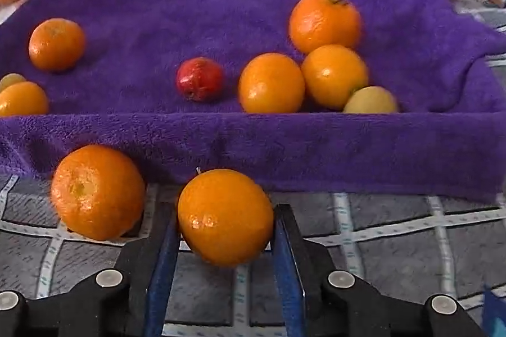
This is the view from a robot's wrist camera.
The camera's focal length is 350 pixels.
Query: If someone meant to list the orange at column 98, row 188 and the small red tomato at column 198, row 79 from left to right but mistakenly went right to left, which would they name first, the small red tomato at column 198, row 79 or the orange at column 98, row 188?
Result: The small red tomato
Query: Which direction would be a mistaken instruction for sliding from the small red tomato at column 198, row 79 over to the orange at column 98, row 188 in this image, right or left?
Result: Right
